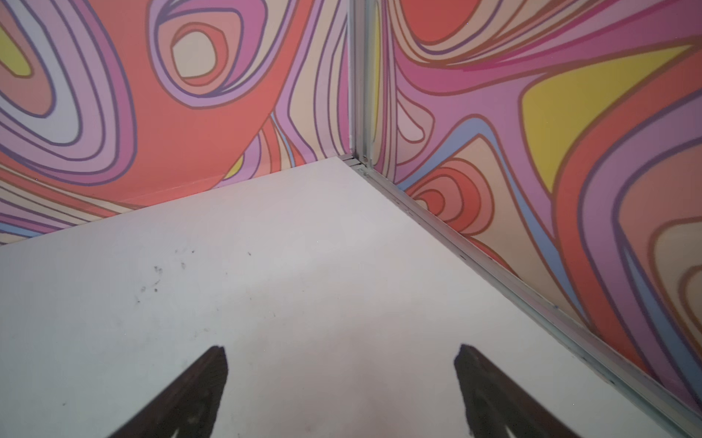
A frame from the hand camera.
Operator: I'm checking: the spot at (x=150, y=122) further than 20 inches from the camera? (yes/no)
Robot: No.
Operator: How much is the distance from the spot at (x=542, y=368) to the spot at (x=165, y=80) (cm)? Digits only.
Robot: 52.4
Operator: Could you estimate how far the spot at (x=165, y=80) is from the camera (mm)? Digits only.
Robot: 343
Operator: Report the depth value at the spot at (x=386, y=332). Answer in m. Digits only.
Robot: 0.213
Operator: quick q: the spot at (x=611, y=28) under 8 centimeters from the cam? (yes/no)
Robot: No.
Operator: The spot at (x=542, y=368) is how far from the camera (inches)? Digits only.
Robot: 7.5
